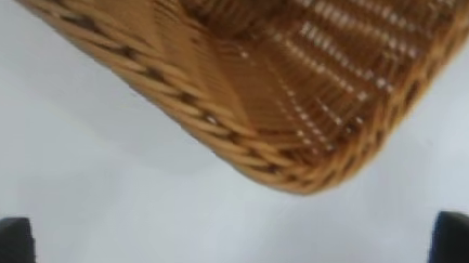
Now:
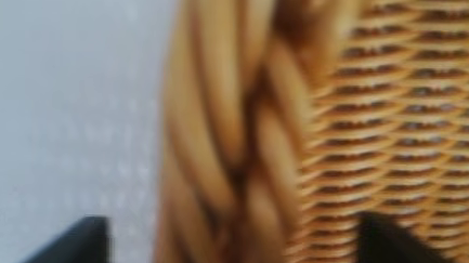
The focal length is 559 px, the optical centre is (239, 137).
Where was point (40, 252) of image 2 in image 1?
on the gripper
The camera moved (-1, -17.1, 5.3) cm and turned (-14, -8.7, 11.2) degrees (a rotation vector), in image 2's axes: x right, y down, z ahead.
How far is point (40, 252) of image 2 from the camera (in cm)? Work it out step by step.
In image 1: it moves with the camera, so can't triangulate
Depth ≈ 10.0 cm
